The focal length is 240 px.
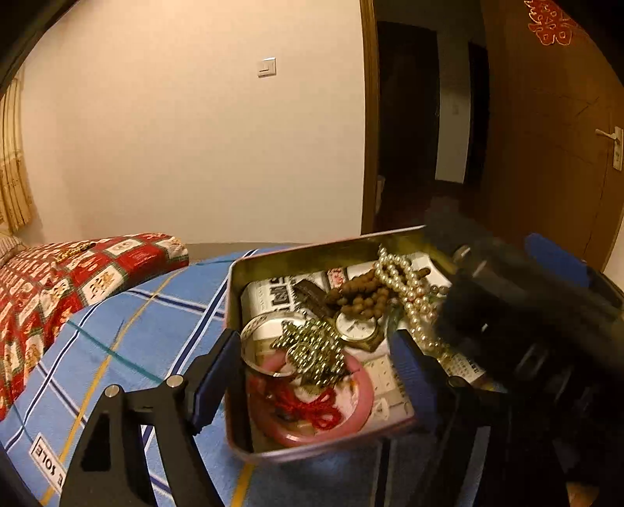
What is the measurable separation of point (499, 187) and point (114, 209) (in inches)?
98.48

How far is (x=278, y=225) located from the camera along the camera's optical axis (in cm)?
129.1

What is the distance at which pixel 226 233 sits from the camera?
1.337 m

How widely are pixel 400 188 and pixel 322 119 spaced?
6.225 ft

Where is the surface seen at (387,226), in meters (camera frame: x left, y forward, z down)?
(-0.556, 1.755, -0.332)

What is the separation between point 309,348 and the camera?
0.150m

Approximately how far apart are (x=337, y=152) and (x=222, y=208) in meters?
0.686

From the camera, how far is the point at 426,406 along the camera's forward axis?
0.228 ft

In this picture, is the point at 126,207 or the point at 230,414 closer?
the point at 230,414

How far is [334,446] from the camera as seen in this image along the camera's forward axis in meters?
0.087

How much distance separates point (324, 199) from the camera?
1.187 meters

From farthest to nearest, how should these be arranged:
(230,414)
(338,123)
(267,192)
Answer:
(267,192), (338,123), (230,414)

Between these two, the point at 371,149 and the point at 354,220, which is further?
the point at 354,220

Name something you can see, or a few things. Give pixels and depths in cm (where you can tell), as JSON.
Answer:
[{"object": "silver bangle", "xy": [254, 327]}, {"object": "gold bead chain", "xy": [312, 346]}, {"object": "pink bangle", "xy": [360, 394]}, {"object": "light switch", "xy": [267, 66], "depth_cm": 79.1}, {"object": "pearl necklace", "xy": [405, 288]}, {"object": "blue plaid blanket", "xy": [148, 323], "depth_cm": 18.6}]

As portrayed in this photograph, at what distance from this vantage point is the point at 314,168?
1.092 meters

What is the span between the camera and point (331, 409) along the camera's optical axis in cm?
13.0

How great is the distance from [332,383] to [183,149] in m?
1.344

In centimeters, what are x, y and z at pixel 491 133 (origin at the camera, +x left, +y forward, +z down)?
(-105.6, 96.8, -81.6)
